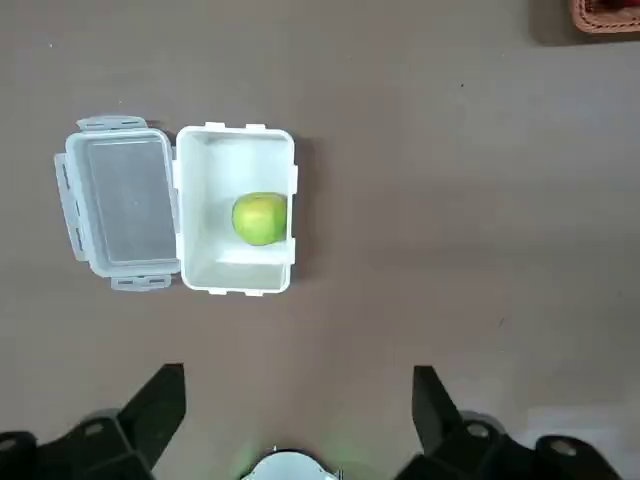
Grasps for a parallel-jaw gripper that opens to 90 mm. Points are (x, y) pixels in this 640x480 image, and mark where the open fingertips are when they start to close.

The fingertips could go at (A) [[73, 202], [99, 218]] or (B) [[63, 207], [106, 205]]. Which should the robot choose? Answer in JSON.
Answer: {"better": "B", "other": "slips"}

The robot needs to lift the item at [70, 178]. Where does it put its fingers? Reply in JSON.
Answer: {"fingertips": [[69, 206], [100, 205]]}

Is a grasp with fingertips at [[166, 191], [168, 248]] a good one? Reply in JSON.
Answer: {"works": false, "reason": "misses"}

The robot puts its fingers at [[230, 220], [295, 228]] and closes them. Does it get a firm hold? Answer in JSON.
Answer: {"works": true}

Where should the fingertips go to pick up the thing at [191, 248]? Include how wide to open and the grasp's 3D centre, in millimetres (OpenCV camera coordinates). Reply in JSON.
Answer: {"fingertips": [[228, 203], [271, 248]], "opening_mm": 85, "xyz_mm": [-99, -27, 542]}

